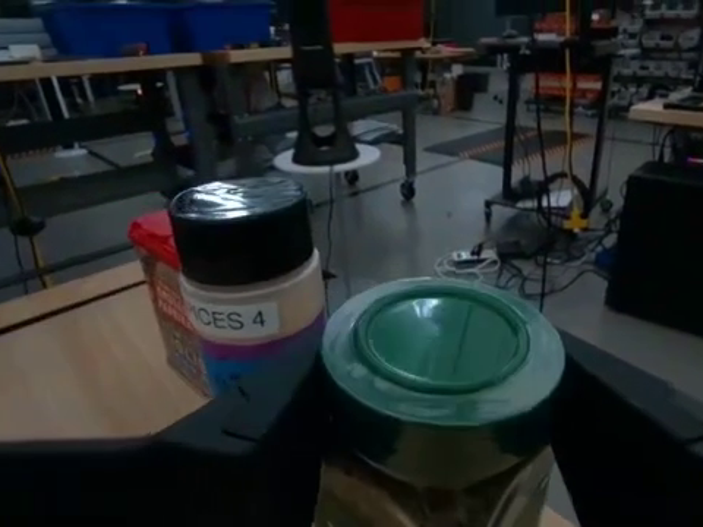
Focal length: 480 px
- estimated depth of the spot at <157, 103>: 279.1 cm
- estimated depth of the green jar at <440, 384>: 7.9 cm
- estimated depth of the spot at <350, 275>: 231.0 cm
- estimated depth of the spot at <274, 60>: 234.3 cm
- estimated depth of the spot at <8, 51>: 190.1 cm
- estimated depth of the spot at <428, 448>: 7.6 cm
